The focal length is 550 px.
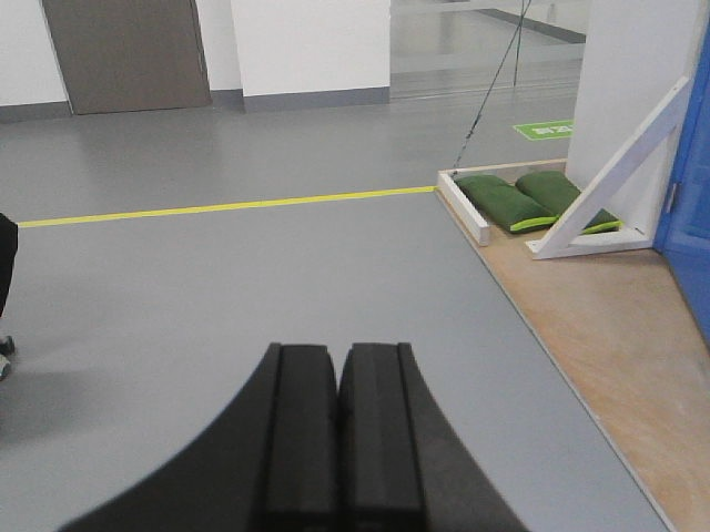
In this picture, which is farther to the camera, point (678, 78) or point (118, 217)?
point (118, 217)

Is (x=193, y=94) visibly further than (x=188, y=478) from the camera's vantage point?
Yes

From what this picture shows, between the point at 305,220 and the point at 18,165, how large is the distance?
1.734 m

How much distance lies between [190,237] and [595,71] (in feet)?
5.343

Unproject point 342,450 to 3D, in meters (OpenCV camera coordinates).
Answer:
(0.000, 0.038, 0.100)

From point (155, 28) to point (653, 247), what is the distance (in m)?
3.093

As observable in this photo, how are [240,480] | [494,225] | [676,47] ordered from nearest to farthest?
[240,480] < [676,47] < [494,225]

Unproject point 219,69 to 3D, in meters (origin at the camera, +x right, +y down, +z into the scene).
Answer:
(-0.816, -1.136, 3.654)

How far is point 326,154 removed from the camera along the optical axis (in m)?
2.829

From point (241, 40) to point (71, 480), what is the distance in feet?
9.215

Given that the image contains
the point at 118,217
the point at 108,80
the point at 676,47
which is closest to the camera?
the point at 676,47

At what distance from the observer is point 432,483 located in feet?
0.298

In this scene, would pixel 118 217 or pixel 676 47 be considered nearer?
pixel 676 47

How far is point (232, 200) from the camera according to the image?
2.391 metres

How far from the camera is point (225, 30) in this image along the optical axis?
139.84 inches

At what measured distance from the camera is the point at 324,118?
11.144 ft

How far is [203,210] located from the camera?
90.94 inches

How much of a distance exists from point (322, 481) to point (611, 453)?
127.3 cm

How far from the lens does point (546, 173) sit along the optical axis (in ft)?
7.325

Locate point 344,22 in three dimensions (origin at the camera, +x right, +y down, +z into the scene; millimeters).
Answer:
(14, -1339, 3385)

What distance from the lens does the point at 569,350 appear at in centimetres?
141.5

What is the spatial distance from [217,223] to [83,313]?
0.650m

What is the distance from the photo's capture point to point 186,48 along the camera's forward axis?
357.5 centimetres
